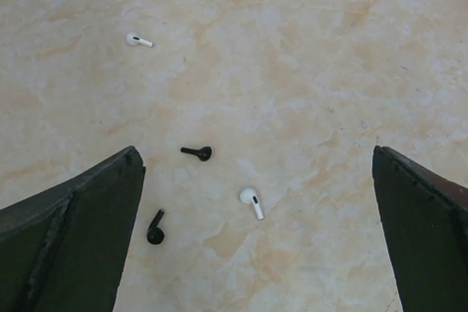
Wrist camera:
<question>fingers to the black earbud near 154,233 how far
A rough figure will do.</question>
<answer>0.26 m</answer>
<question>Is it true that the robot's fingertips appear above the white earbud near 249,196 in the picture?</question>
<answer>yes</answer>
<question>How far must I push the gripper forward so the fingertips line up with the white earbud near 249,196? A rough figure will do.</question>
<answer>0.10 m</answer>
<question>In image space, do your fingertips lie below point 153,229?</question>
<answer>no</answer>
